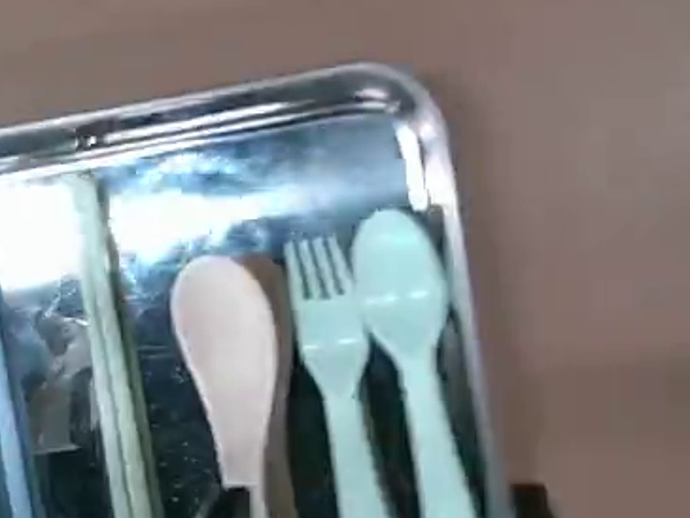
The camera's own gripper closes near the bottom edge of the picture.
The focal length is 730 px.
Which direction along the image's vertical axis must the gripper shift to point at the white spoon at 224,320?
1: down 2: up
2
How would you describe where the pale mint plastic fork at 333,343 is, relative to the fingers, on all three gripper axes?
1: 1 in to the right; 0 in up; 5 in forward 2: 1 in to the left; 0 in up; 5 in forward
2
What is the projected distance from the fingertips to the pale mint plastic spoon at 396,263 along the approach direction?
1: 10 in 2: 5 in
2
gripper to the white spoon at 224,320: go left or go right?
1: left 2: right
1
